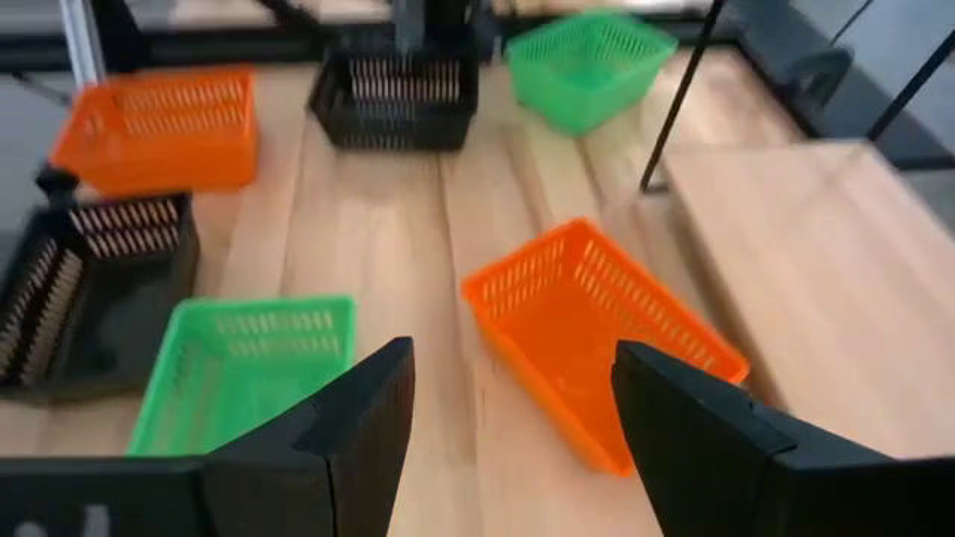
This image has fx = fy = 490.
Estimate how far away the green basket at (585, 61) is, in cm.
51.5
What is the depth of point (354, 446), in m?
0.07
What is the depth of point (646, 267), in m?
0.40
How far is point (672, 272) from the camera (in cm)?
39.9
